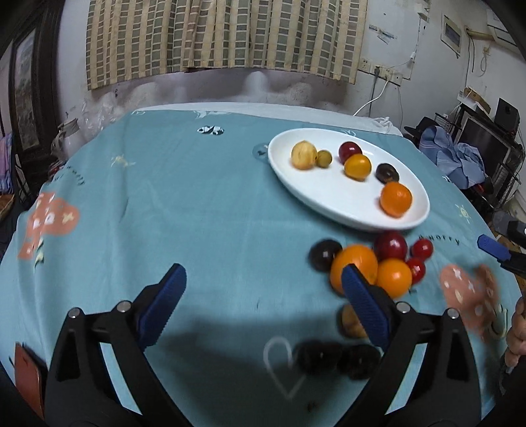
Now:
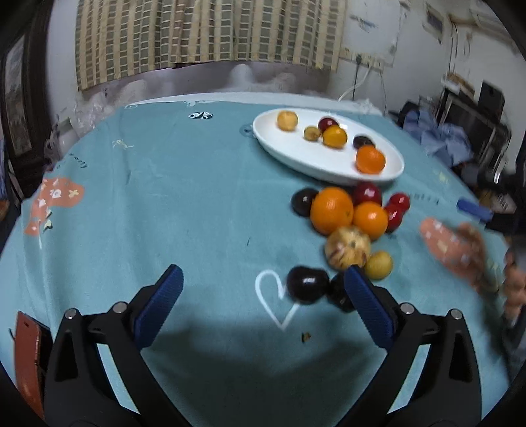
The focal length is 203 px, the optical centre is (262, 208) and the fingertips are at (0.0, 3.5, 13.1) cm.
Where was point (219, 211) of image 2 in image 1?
[226, 262]
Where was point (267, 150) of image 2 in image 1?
[284, 184]
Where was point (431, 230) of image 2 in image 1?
[450, 278]
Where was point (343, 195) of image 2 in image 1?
[368, 253]
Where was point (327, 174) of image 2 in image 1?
[350, 221]
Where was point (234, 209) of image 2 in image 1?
[242, 260]
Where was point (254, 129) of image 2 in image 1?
[269, 156]
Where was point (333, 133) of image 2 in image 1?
[356, 163]
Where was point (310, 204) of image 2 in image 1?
[331, 261]
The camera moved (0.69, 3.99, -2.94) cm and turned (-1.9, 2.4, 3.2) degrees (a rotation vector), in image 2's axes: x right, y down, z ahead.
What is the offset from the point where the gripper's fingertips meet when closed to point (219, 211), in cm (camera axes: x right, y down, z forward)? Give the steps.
Match in image 1: (226, 262)
Lens distortion: small
With the camera's turn undone = (226, 262) rotated by (1.9, -2.4, -3.2) degrees = (220, 257)
Disparity in y = 257 - 211 = 46 px
Pixels from centre = 257 - 208 = 49 px
Depth = (focal length * move down - pixels from centre * move ahead) / disparity = (203 * 3.99 - 49 * (-2.94)) / 46 = (809.97 - (-144.06)) / 46 = 954.03 / 46 = 20.7 cm
Right of the camera = (x - centre x) * depth / focal length = (219 - 262) * 20.7 / 203 = -4.4 cm
Down from the camera = (y - centre y) * depth / focal length = (211 - 208) * 20.7 / 203 = 0.3 cm
From the fingertips = (right, down, depth) - fingertips = (-4.4, 0.3, 20.7) - (0.0, 3.5, 13.1) = (-4.4, -3.2, 7.6) cm
Would the fingertips close on that exact spot? no
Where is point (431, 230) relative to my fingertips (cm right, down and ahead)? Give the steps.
Match in image 1: (450, 278)
Lens distortion: too large to triangulate
Depth by eye ~ 19.9 cm
Right of the camera ~ 22.7 cm
Down from the camera ~ 3.0 cm
From the fingertips = (right, down, depth) - fingertips = (22.7, 3.0, 19.9) - (0.0, 3.5, 13.1) = (22.7, -0.5, 6.8) cm
Would the fingertips close on that exact spot? no
